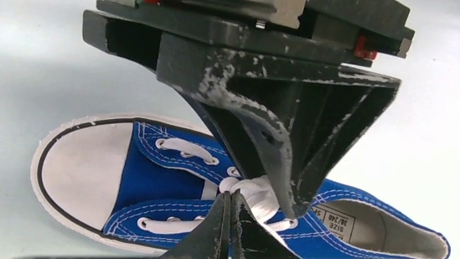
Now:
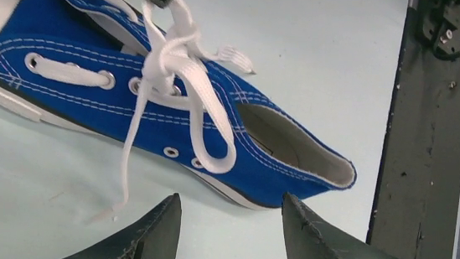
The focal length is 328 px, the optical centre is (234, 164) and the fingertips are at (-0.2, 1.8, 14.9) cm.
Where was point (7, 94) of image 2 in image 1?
[128, 244]
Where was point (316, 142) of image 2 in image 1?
[401, 221]
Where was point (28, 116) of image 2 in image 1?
[145, 252]
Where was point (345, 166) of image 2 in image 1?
[436, 239]
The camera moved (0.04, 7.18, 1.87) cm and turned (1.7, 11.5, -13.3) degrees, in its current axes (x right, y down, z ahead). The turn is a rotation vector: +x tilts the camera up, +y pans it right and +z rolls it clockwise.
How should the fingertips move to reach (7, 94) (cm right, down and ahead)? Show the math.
Match in image 1: (128, 244)
Lens distortion: small
With the camera's turn undone = (128, 244) rotated by (-1.7, -11.5, 13.3) degrees = (29, 225)
Shift in y = 225 - 94 = 131 px
Pixels from centre = 225 - 164 = 61 px
Depth = (focal length * move down - pixels from centre * move ahead) / shift = (328 * 7.18 - 61 * 1.87) / 131 = (2355.04 - 114.07) / 131 = 2240.97 / 131 = 17.1 cm
Right of the camera = (x - centre x) * depth / focal length = (7 - 234) * 17.1 / 328 = -11.8 cm
Down from the camera = (y - centre y) * depth / focal length = (94 - 164) * 17.1 / 328 = -3.6 cm
Offset = (right, down, depth) - fingertips = (-11.8, -3.6, 17.1) - (-0.2, 1.8, 14.9) = (-11.6, -5.4, 2.2) cm
Between the fingers? no
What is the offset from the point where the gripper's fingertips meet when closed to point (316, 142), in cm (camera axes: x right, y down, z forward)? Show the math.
Match in image 1: (401, 221)
Lens distortion: small
With the camera's turn undone = (401, 221) rotated by (-1.7, -11.5, 13.3) degrees = (309, 254)
Shift in y = 254 - 142 = 112 px
Pixels from centre = 254 - 164 = 90 px
Depth = (focal length * move down - pixels from centre * move ahead) / shift = (328 * 7.18 - 90 * 1.87) / 112 = (2355.04 - 168.3) / 112 = 2186.74 / 112 = 19.5 cm
Right of the camera = (x - centre x) * depth / focal length = (316 - 234) * 19.5 / 328 = 4.9 cm
Down from the camera = (y - centre y) * depth / focal length = (142 - 164) * 19.5 / 328 = -1.3 cm
Offset = (right, down, depth) - fingertips = (4.9, -1.3, 19.5) - (-0.2, 1.8, 14.9) = (5.1, -3.1, 4.6) cm
Between the fingers? no
